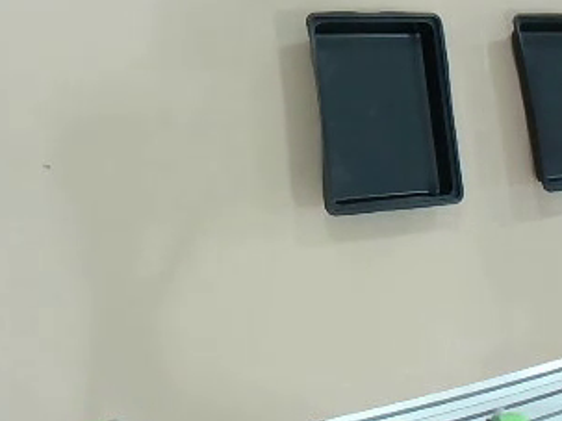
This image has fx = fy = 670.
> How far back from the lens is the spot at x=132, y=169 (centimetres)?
59 centimetres
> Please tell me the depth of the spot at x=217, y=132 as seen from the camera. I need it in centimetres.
61 centimetres
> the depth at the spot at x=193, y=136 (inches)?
24 inches
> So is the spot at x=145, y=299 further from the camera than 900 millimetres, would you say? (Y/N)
N
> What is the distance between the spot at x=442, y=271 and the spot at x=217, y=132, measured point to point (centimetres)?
26 centimetres
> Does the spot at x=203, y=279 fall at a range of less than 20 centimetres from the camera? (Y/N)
N
